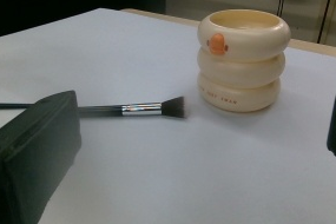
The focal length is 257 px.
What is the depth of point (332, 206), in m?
0.193
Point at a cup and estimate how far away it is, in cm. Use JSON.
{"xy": [243, 59], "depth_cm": 25.9}
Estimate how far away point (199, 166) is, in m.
0.231
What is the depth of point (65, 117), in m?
0.075
